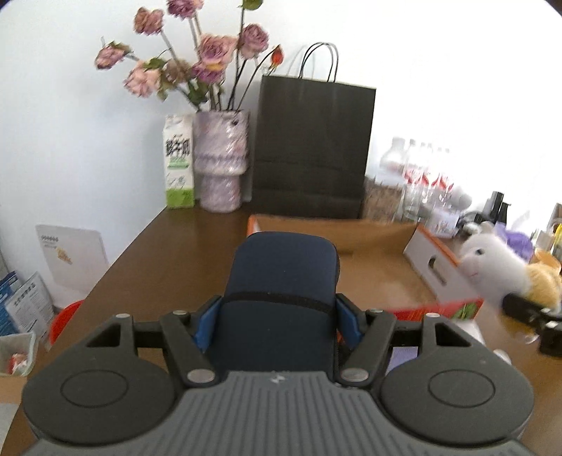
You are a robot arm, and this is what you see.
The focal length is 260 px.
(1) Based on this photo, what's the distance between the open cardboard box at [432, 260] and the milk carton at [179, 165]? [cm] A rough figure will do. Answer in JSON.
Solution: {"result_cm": 58}
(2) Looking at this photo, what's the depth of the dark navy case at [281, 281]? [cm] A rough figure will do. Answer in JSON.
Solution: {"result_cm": 14}
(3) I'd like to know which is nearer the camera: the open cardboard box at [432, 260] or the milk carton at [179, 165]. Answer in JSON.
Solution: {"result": "open cardboard box"}
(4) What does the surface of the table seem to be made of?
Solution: It seems to be made of wood or a wood-look material.
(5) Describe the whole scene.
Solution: A black gripper reaches in over a brown table crowded with household items. An open box sits in the middle, with flowers in a vase, a bag, a carton and some bottles towards the back. The wall behind is pale, and a second gripper shows at the right edge with soft, fluffy items near it.
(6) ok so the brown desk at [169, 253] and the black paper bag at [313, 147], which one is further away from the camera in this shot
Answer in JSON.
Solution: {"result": "black paper bag"}
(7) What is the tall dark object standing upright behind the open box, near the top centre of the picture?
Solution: It is a black shopping bag with handles.
